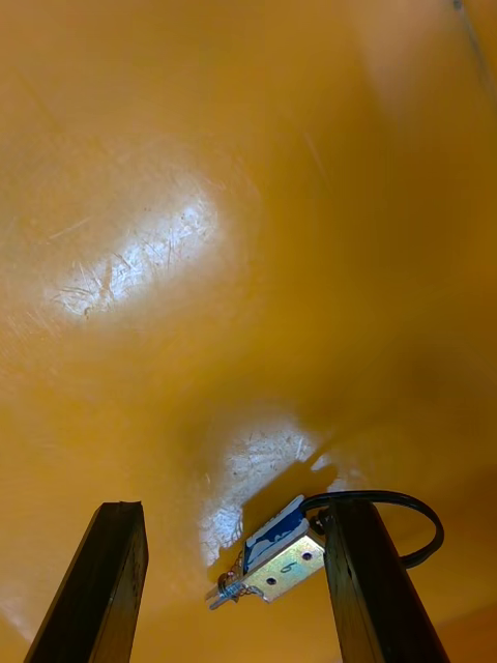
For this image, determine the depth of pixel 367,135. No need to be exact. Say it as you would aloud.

ten centimetres

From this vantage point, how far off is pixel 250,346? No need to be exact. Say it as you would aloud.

twelve centimetres

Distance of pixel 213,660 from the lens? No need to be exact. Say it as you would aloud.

fifteen centimetres

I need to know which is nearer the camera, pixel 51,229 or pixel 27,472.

pixel 51,229

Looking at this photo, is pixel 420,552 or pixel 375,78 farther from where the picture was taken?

pixel 420,552

